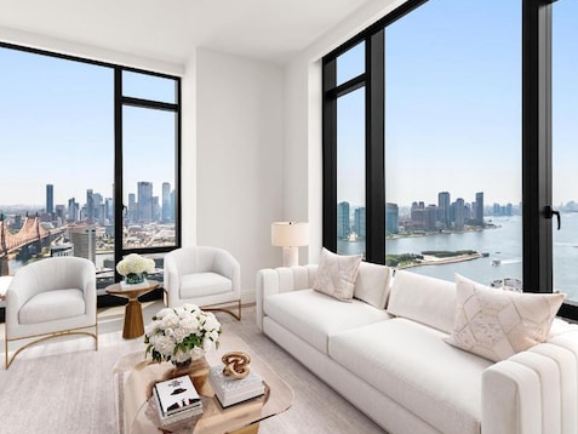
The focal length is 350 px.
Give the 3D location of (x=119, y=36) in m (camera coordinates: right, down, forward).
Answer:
(-1.89, -2.01, 3.78)

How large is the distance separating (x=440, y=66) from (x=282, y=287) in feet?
7.75

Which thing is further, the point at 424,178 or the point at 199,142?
the point at 199,142

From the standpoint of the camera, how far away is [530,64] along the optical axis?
2183 mm

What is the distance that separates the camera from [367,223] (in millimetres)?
3567

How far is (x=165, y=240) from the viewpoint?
467 centimetres

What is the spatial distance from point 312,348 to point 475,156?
1.87 metres

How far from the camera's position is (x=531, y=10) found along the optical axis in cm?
218

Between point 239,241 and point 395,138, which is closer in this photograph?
point 395,138

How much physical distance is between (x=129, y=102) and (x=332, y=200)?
2.85 meters

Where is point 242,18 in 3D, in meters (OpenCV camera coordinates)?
(-0.47, -2.03, 3.50)

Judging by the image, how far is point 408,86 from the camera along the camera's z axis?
3.19 metres

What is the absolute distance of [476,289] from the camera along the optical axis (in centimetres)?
203

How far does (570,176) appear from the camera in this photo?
212 cm

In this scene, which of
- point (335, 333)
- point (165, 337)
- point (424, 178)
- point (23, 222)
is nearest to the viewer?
point (165, 337)

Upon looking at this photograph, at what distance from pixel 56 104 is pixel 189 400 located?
154 inches

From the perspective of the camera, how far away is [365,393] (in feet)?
6.65

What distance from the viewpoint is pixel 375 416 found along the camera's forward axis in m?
1.96

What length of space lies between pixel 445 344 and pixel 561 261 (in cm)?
88

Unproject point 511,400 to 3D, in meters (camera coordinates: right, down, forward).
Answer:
(0.84, 0.69, 1.37)

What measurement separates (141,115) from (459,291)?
4158 mm

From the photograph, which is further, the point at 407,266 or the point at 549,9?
the point at 407,266

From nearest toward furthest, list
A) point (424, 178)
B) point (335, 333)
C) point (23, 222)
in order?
1. point (335, 333)
2. point (424, 178)
3. point (23, 222)
